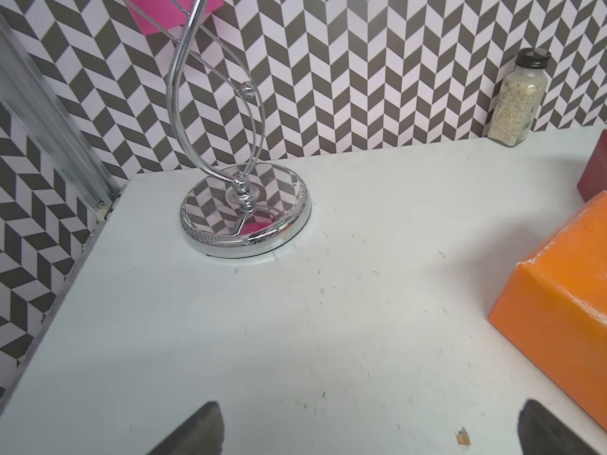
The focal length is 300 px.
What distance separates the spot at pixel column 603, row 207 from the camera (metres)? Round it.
Roughly 0.21 m.
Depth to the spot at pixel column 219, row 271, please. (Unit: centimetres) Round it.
Roughly 32 cm.
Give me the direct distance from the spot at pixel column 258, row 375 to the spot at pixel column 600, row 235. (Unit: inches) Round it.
Roughly 11 in.
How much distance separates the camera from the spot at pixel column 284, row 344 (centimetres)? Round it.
Roughly 26 cm.
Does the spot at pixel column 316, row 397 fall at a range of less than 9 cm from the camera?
No.
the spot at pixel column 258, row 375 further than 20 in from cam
No.
